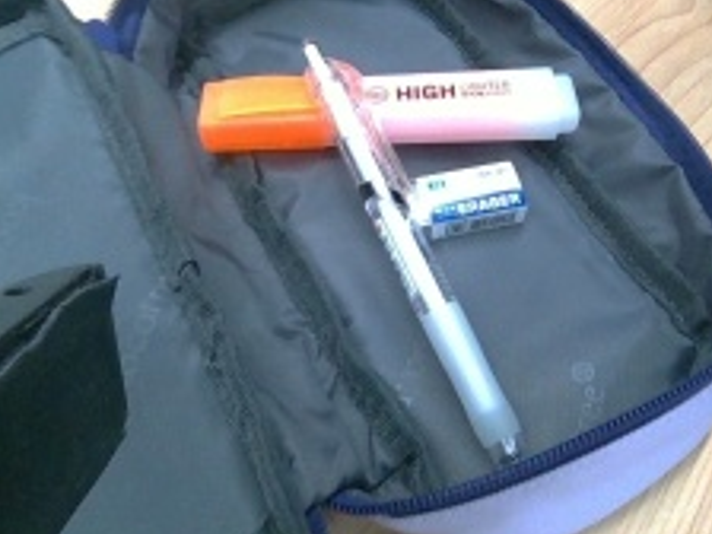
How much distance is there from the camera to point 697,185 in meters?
0.201

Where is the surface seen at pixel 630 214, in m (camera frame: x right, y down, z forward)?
(0.088, -0.017, 0.215)

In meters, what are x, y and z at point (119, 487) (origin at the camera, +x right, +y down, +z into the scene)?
(-0.054, 0.051, 0.161)

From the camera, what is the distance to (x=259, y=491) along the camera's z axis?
0.151 meters

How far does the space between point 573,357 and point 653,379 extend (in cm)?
2.3

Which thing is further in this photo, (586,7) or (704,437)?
(586,7)

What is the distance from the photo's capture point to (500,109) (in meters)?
0.218

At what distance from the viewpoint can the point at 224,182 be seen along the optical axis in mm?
225

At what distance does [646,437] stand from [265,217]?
128mm

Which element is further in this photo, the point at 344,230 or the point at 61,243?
the point at 344,230

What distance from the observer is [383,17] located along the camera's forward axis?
259mm

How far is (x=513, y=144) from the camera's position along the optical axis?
0.231m

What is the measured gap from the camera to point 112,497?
160mm

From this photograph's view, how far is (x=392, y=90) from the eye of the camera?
8.70 inches

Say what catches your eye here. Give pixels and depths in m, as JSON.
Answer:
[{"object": "highlighter", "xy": [411, 109], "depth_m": 0.218}, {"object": "eraser", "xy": [468, 201], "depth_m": 0.210}, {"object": "pen", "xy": [421, 274], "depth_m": 0.188}]

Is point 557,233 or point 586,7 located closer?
point 557,233

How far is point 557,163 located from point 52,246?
154mm

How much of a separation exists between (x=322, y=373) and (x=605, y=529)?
0.287 feet
